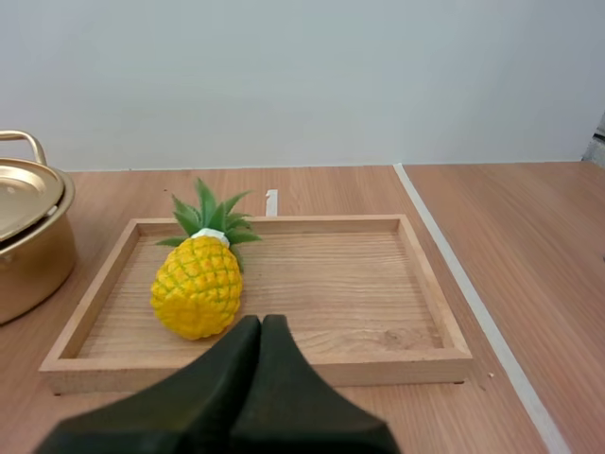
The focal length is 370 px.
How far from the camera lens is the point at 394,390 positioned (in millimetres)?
228

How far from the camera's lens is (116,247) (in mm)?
309

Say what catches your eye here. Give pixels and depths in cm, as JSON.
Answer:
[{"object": "pot", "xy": [27, 232], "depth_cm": 25.0}, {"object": "small yellow pineapple", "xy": [200, 280], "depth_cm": 22.0}, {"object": "wooden tray", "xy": [378, 285], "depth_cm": 29.3}]

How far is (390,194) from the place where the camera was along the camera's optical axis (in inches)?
16.72

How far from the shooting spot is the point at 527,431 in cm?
20.7

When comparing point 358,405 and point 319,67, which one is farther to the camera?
point 319,67

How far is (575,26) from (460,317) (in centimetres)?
36.1

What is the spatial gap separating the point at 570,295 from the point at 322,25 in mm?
345

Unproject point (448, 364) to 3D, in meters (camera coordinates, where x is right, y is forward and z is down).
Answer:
(0.088, 0.223, 0.082)

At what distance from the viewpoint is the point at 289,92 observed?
0.423 m

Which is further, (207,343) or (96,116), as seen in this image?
(96,116)

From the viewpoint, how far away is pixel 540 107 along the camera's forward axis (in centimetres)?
44.9

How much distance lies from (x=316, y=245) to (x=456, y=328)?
0.457ft

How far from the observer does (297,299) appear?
281 mm

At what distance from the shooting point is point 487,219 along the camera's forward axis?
38.2 cm

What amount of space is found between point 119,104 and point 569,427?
1.635ft

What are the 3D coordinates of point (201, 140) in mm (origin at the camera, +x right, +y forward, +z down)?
(-128, 453, -112)

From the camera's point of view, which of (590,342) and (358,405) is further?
(590,342)
